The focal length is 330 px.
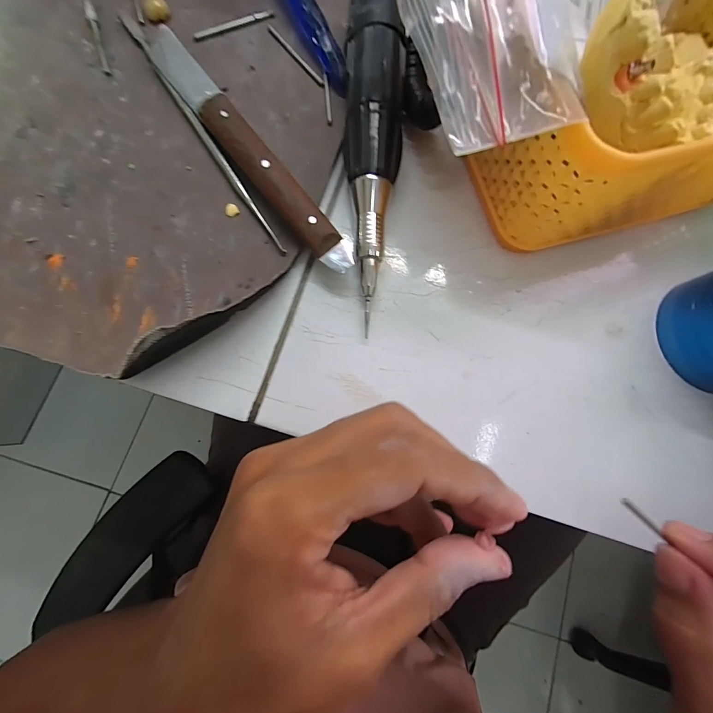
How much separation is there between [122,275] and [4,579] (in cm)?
146.7

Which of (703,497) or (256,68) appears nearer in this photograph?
(703,497)

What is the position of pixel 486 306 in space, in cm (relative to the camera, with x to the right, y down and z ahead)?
(6.3, -2.4, 16.2)

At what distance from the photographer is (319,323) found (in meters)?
0.156

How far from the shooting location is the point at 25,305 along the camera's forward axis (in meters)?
0.139

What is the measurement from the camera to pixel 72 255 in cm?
14.7

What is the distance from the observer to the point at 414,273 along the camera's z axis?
0.163 m

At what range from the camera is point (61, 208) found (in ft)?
0.494

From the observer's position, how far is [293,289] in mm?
158

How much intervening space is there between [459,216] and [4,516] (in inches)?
58.79

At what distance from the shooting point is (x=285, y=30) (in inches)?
6.97

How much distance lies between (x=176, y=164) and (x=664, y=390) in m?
0.257

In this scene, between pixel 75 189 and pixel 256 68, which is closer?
pixel 75 189

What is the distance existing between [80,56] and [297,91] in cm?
10.7

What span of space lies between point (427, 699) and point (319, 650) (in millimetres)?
288

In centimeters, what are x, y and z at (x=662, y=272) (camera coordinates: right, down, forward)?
(15.8, -4.3, 17.2)

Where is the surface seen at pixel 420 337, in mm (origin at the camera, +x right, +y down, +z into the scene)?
(30, -9, 158)

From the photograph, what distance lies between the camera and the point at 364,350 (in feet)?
0.509

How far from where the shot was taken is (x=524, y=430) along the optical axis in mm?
154

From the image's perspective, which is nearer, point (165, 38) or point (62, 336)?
point (62, 336)

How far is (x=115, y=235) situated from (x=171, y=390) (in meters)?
0.075
